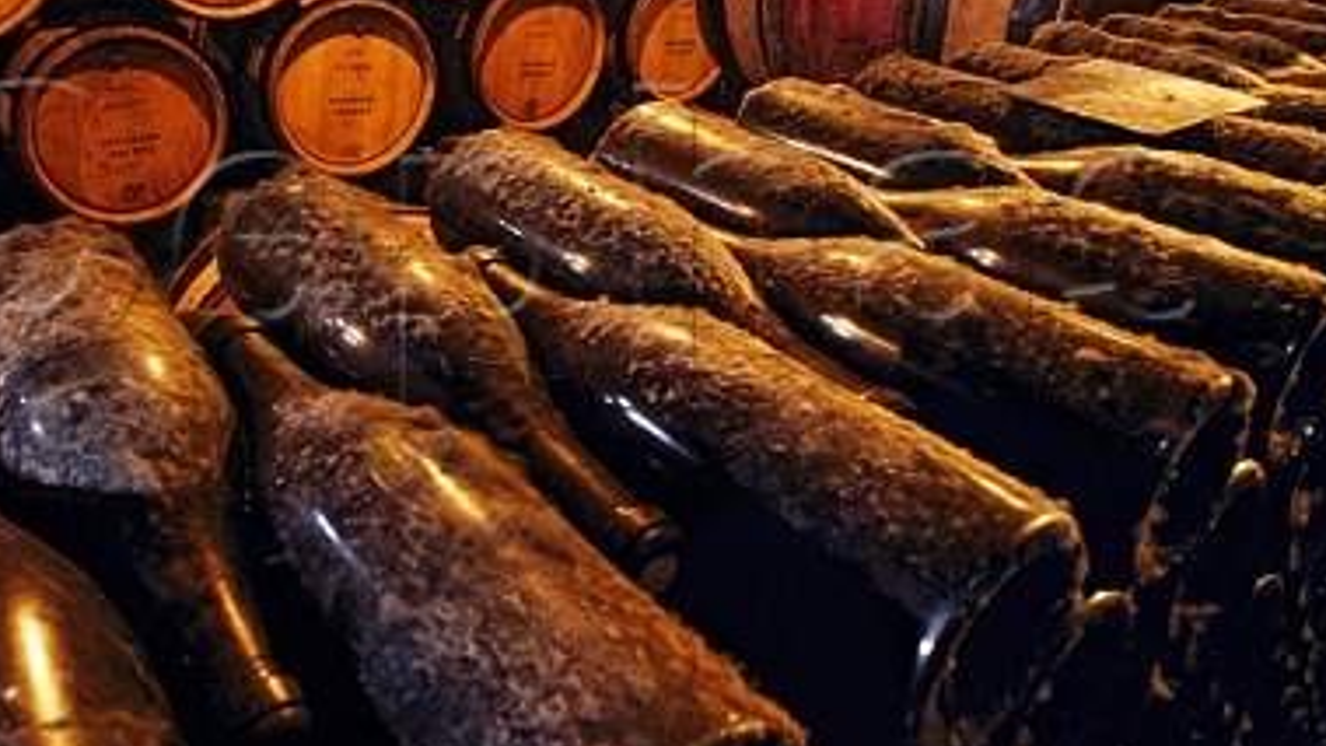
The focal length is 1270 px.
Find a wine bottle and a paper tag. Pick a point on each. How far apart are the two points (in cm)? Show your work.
Wine bottle: pixel (844, 509), depth ≈ 48.3 cm
Paper tag: pixel (1135, 96), depth ≈ 80.0 cm
Difference in the image plane ≈ 31.7 cm
Depth difference = 80.0 - 48.3 = 31.7 cm
Distance = √(difference in the image plane² + depth difference²) = √(31.7² + 31.7²) = 44.8 cm
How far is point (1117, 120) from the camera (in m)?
0.76
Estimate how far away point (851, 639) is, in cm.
49.4
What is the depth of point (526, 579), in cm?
43.4
